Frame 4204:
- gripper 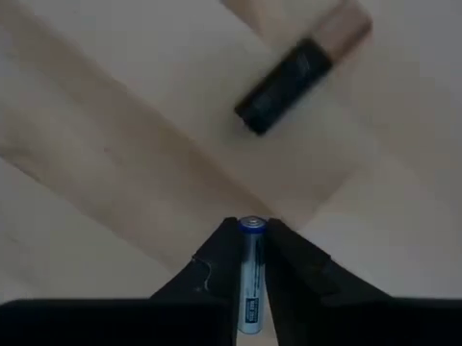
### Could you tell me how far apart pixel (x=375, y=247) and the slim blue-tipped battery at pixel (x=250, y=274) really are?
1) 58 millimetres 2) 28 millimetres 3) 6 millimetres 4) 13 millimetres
1)

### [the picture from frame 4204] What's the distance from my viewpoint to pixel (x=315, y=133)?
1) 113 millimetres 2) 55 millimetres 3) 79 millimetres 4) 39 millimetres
1)

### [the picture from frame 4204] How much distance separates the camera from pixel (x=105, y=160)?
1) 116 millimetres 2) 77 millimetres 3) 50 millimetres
1)

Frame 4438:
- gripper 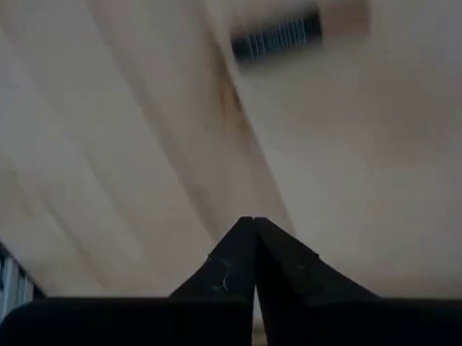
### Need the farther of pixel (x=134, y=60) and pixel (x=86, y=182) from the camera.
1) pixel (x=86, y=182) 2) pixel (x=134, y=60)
1)

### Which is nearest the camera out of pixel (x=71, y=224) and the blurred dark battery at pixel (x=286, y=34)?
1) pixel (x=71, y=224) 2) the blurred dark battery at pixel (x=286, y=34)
2)

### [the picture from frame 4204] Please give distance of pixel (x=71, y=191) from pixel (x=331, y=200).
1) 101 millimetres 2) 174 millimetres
1)

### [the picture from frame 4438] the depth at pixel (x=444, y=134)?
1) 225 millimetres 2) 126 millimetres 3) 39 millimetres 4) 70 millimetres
2)

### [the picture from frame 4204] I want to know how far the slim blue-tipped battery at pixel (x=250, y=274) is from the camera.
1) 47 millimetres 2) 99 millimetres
2)

